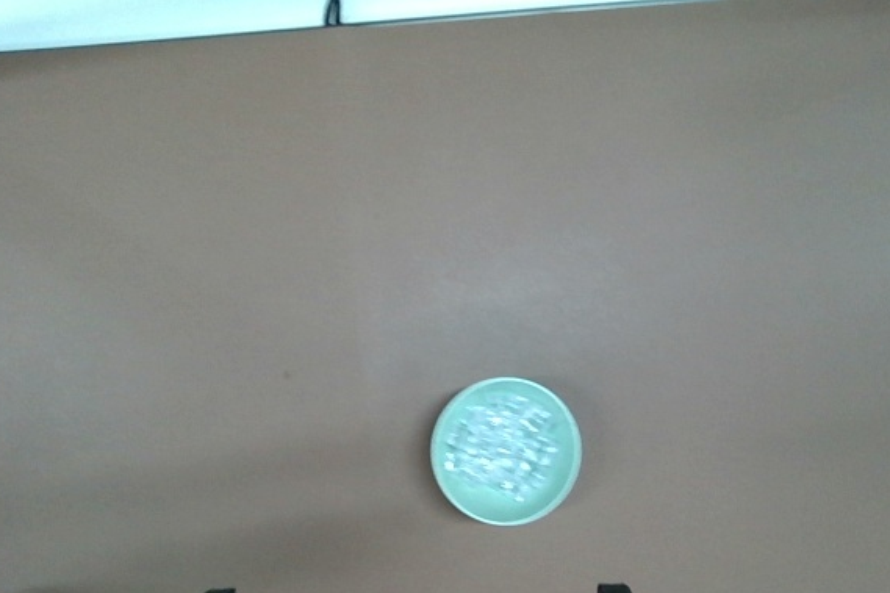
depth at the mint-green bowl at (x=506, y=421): 57.6 cm.
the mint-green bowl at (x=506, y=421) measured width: 13.9 cm.
